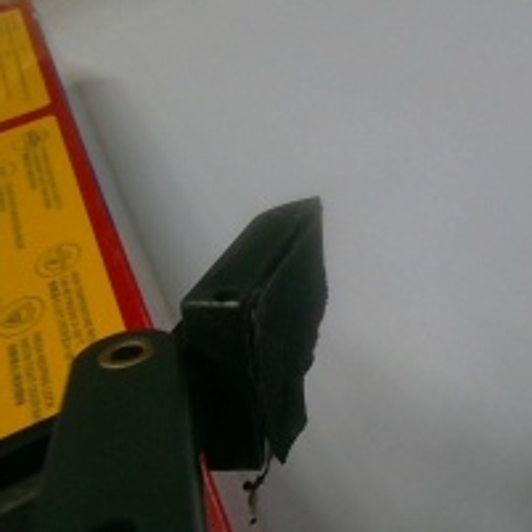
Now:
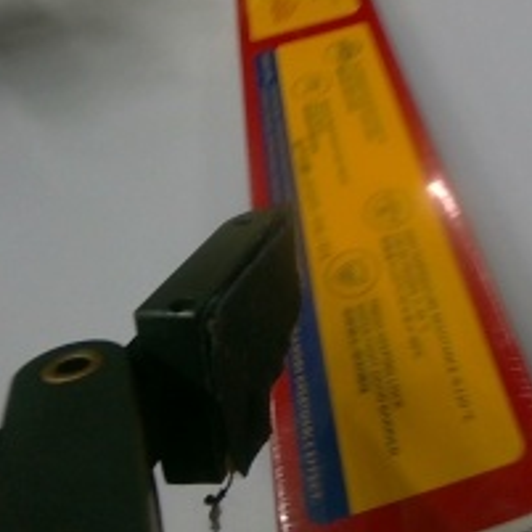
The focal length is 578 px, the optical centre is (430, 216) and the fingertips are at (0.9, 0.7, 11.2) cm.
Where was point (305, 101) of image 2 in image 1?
out of view
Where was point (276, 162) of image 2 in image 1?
out of view
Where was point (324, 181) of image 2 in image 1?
[1, 249]
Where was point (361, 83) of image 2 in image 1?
[44, 163]
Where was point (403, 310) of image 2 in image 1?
[63, 334]
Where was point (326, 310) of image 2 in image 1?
out of view
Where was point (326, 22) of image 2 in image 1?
[16, 118]
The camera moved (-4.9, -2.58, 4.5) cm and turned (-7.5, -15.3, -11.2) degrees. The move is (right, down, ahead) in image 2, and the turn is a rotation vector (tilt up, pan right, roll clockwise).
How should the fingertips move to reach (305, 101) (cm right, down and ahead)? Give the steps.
Same point in image 1: out of view, so can't triangulate
Depth by eye ≈ 17.8 cm
Right of the camera = (x - centre x) × depth / focal length = (305 - 430) × 17.8 / 578 = -3.8 cm
Down from the camera = (y - centre y) × depth / focal length = (101 - 216) × 17.8 / 578 = -3.5 cm
From the fingertips = (right, down, depth) - fingertips = (-3.8, -3.5, 17.8) - (0.9, 0.7, 11.2) = (-4.7, -4.2, 6.6) cm
Between the fingers? no
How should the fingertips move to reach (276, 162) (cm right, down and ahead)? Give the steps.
Same point in image 1: out of view, so can't triangulate
Depth by eye ≈ 16.2 cm
Right of the camera = (x - centre x) × depth / focal length = (276 - 430) × 16.2 / 578 = -4.3 cm
Down from the camera = (y - centre y) × depth / focal length = (162 - 216) × 16.2 / 578 = -1.5 cm
From the fingertips = (right, down, depth) - fingertips = (-4.3, -1.5, 16.2) - (0.9, 0.7, 11.2) = (-5.2, -2.2, 5.0) cm
Between the fingers? no
